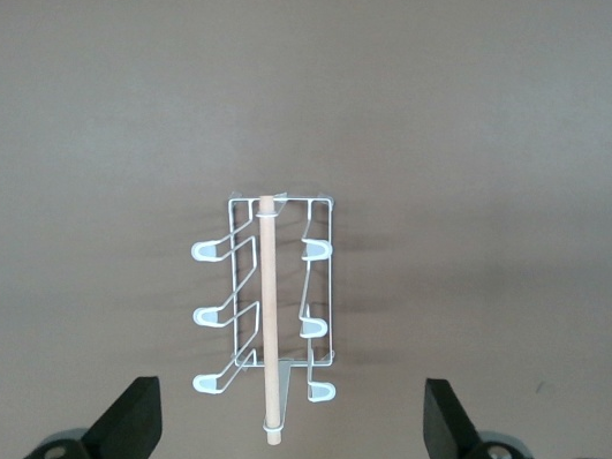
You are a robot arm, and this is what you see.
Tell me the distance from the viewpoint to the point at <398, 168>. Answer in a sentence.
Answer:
The point at <398, 168> appears at a camera distance of 57.9 centimetres.
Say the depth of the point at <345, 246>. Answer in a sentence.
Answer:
The camera is separated from the point at <345, 246> by 59.5 centimetres.
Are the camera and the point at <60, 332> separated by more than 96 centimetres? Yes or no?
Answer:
no
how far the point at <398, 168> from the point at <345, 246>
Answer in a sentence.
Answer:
Going straight from the point at <398, 168> to the point at <345, 246> covers 12.3 centimetres.
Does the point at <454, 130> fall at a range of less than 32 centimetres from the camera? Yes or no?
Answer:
no
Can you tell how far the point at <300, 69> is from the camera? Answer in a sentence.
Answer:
In this image, the depth of the point at <300, 69> is roughly 56.6 centimetres.
